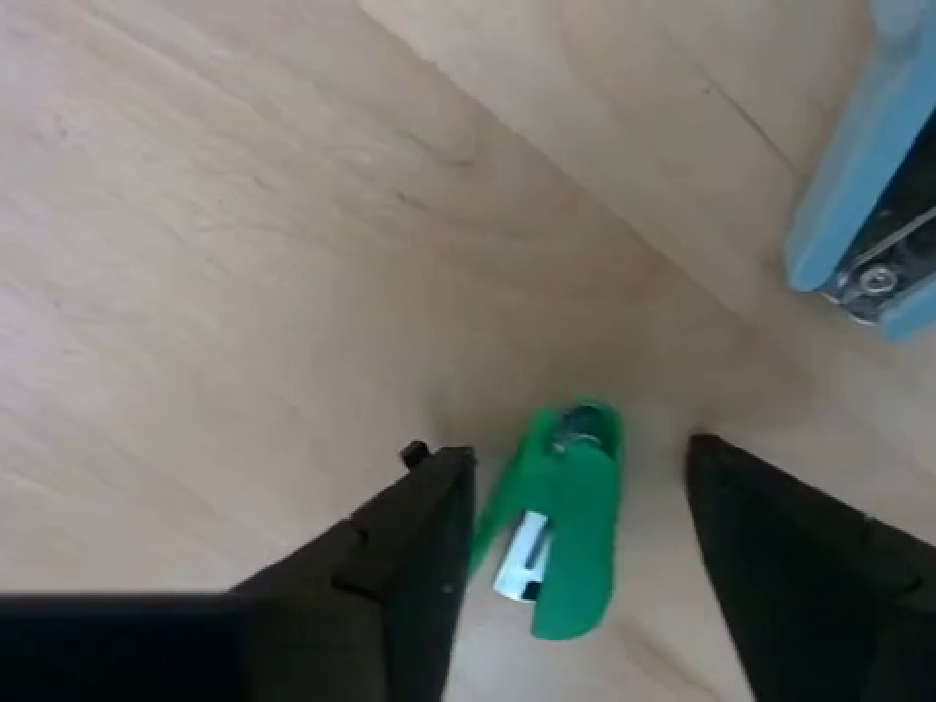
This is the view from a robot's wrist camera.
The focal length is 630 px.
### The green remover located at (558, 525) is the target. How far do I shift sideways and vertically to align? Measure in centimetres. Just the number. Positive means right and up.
[-0.4, -0.7]

